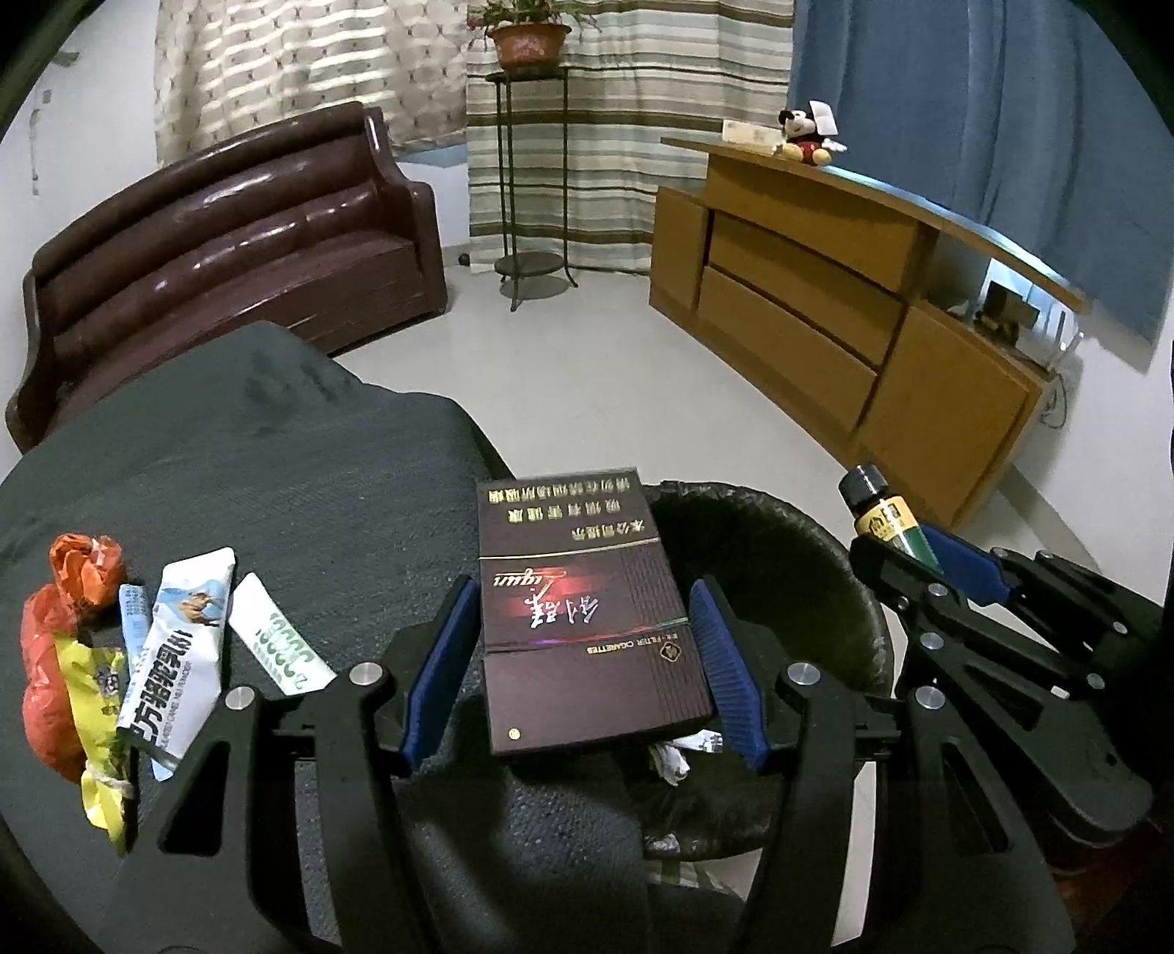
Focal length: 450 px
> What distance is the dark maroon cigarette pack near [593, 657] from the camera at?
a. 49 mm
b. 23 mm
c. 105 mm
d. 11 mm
c.
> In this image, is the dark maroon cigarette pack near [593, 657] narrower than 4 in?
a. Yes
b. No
a.
